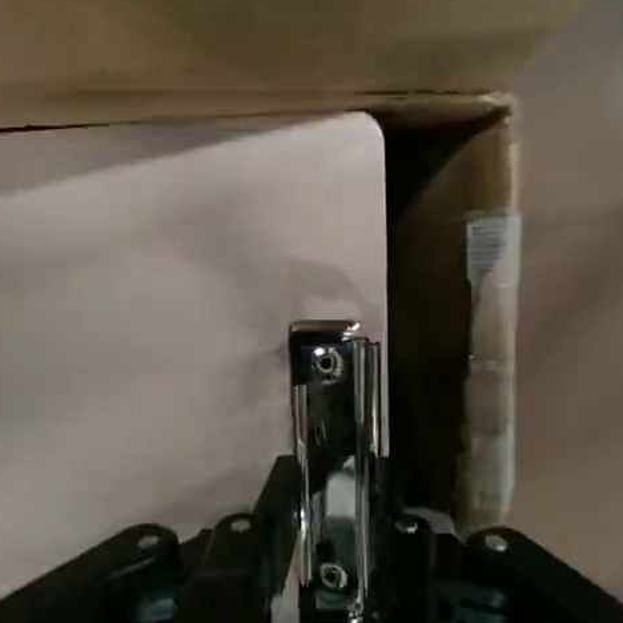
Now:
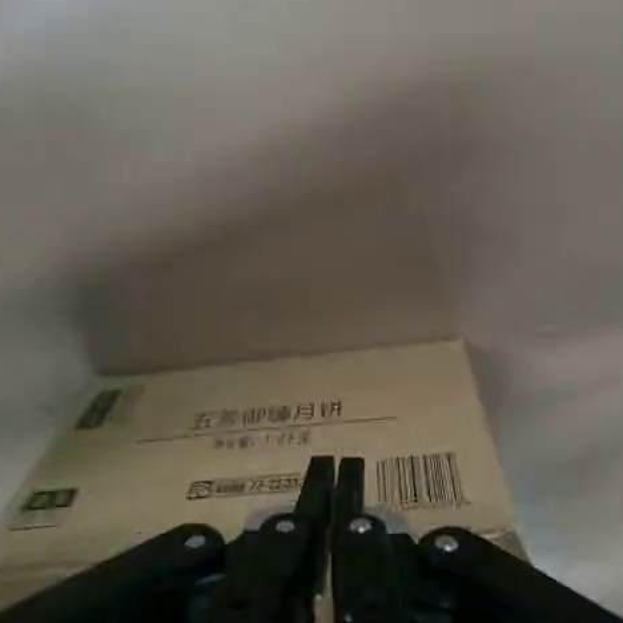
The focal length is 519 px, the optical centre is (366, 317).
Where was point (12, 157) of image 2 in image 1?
out of view
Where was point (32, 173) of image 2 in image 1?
out of view
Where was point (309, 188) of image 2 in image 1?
out of view
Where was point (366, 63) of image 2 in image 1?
out of view
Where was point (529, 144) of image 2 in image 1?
out of view
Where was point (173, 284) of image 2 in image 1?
out of view
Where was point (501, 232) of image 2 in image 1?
out of view
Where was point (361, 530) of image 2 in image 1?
on the gripper
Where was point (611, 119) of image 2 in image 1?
out of view
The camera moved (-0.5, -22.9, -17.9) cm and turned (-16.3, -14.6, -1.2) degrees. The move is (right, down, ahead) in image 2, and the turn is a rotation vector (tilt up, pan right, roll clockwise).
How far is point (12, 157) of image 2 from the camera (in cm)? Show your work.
In image 1: out of view, so can't triangulate
Estimated depth ~ 36.6 cm
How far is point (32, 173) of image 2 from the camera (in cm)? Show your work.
In image 1: out of view, so can't triangulate
Estimated depth ~ 37.2 cm
